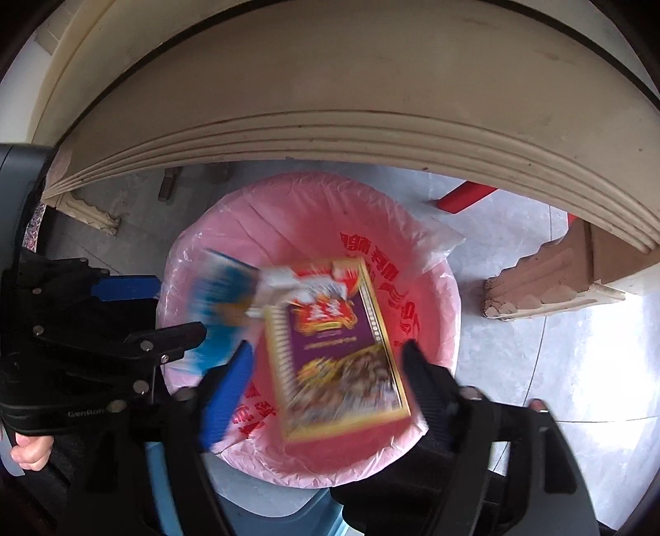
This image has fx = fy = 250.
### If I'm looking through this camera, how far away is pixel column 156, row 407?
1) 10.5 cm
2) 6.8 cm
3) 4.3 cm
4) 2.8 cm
2

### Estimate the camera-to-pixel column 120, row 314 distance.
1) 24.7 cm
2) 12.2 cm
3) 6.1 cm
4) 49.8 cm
1

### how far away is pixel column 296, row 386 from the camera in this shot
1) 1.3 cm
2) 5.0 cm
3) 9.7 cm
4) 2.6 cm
3

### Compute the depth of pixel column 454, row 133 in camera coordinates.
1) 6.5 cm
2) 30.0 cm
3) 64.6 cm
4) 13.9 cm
1

